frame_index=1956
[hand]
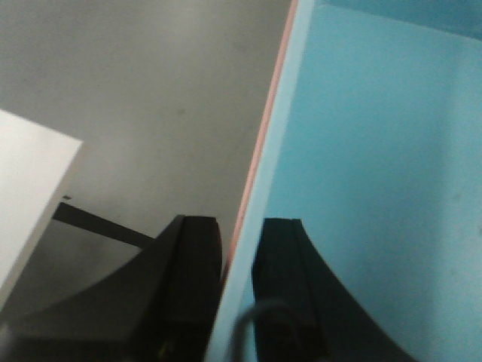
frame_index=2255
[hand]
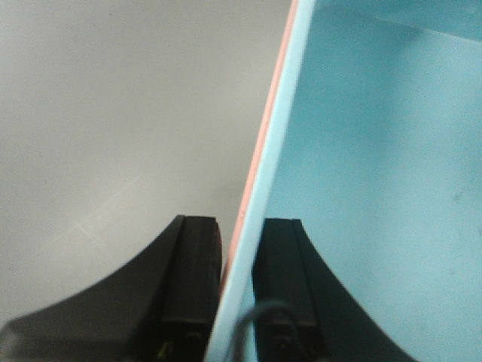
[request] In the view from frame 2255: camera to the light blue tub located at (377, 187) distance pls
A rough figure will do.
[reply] 19cm
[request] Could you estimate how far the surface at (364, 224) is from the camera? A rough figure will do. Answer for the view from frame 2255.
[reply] 19cm
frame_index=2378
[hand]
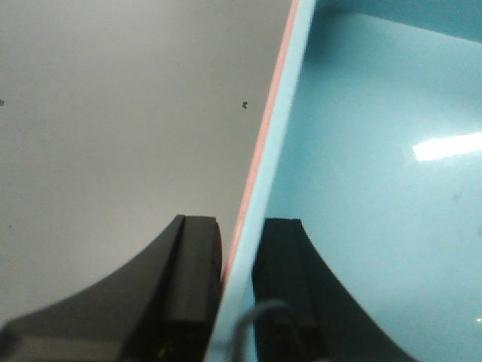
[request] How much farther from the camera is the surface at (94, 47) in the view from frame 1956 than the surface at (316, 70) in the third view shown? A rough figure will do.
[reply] 118cm
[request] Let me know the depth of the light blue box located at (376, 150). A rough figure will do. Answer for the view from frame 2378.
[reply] 19cm
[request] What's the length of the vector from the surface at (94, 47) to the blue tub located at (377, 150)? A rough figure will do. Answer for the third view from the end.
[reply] 140cm
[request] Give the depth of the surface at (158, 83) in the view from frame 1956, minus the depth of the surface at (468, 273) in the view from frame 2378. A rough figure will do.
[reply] 113cm
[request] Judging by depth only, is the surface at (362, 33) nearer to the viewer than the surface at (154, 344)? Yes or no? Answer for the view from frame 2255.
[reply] no
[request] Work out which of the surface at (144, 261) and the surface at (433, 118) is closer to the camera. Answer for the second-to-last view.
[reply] the surface at (144, 261)
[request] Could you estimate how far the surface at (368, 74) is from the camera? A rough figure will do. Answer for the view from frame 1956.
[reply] 21cm
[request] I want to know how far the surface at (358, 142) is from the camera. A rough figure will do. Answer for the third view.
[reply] 19cm
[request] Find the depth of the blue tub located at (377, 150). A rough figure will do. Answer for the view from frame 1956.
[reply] 19cm
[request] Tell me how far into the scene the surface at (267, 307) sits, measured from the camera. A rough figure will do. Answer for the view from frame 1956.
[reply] 8cm
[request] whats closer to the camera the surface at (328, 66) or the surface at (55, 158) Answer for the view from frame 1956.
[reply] the surface at (328, 66)
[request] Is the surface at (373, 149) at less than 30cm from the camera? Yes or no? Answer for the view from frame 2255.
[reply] yes
